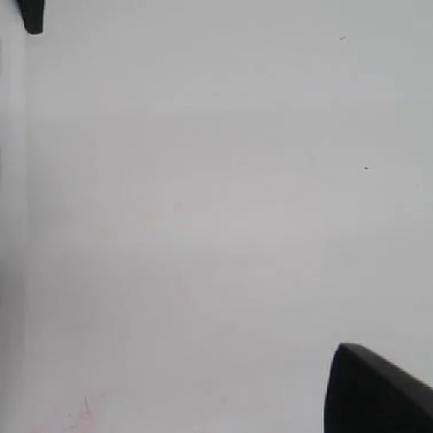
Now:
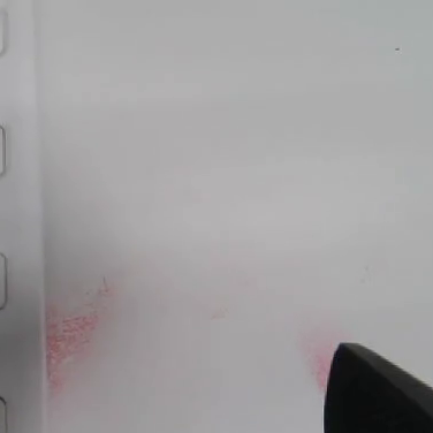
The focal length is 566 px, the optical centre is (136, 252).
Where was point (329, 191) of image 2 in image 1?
[303, 311]
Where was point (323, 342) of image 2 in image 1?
out of view
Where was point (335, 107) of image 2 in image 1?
[309, 227]
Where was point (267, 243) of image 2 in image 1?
[244, 363]
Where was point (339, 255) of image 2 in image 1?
[311, 374]
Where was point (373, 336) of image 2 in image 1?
out of view
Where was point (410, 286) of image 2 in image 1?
hidden
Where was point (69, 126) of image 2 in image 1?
[56, 243]
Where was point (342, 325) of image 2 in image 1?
out of view
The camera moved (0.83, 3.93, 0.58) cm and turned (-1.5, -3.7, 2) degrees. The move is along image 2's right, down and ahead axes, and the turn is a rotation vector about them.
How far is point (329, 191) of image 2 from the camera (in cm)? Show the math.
In image 1: (303, 311)
Lens distortion: small
With the camera's turn undone = (303, 311) rotated by (1.5, 3.7, -2) degrees = (345, 291)
Parallax in y = 291 − 191 = 100 px
Pixels from centre = 291 − 252 = 39 px
Depth = (focal length × move down − pixels from centre × move ahead) ÷ parallax = (566 × 3.93 − 39 × 0.58) ÷ 100 = (2224.38 − 22.62) ÷ 100 = 2201.76 ÷ 100 = 22.0 cm
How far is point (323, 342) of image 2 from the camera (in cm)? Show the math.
In image 1: out of view, so can't triangulate
Depth ≈ 20.9 cm
